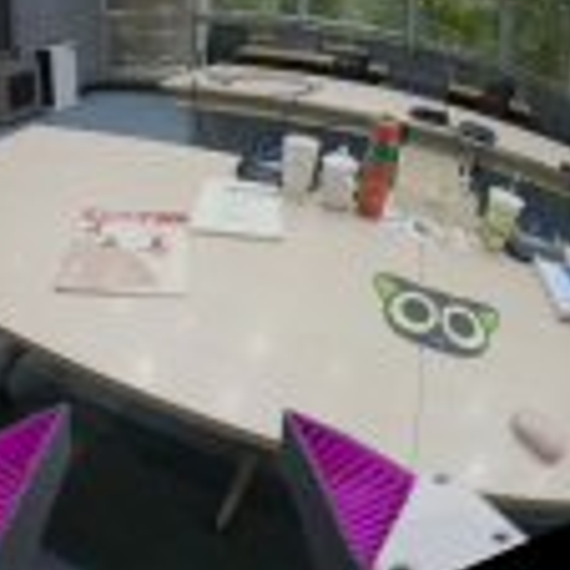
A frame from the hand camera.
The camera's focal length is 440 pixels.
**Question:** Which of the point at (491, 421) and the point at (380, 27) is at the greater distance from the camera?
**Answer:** The point at (380, 27).

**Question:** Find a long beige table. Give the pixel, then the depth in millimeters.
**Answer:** (17, 219), 788 mm

